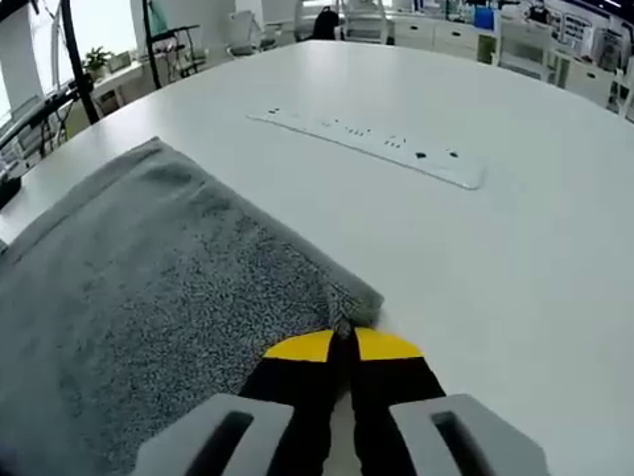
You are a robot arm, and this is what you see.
From the camera's viewpoint, the farther of the surface at (165, 390) and the towel at (136, 294) is the towel at (136, 294).
From the lens, the long white power strip at (367, 142) is about 25.5 cm away.
The camera sees the surface at (564, 107) at a depth of 32.7 cm.
Seen from the camera, the surface at (193, 357) lies at a depth of 12.3 cm.
The direct distance between the towel at (136, 294) and the surface at (190, 239) works out to 5.3 cm.
From the lens, the surface at (337, 236) is about 17.7 cm away.
